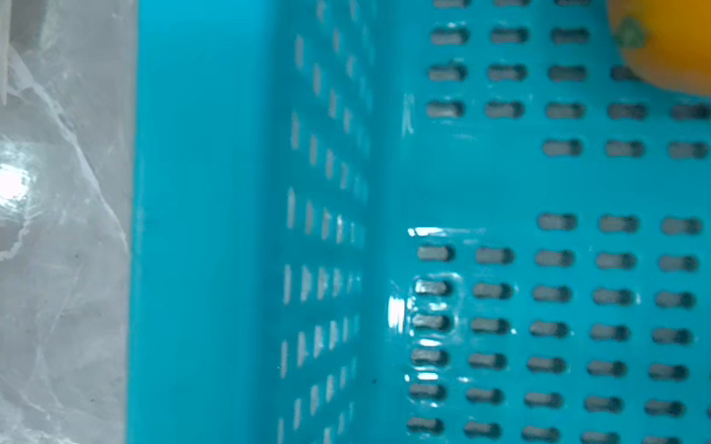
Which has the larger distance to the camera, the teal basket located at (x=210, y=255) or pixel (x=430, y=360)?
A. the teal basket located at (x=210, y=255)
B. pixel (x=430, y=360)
B
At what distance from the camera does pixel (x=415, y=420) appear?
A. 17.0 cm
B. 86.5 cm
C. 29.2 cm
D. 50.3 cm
A
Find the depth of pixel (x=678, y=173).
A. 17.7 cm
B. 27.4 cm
A
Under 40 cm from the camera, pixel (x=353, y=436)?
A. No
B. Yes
B
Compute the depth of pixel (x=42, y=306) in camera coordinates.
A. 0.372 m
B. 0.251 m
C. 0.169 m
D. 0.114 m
C
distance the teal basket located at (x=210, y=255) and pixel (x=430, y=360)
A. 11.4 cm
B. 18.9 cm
A
